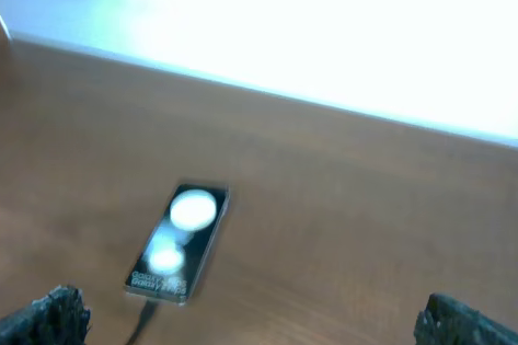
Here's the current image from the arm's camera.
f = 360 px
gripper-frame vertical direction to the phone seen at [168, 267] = down
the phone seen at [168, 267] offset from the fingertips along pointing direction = 23.1 cm
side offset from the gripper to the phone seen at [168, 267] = 9.5 cm to the left
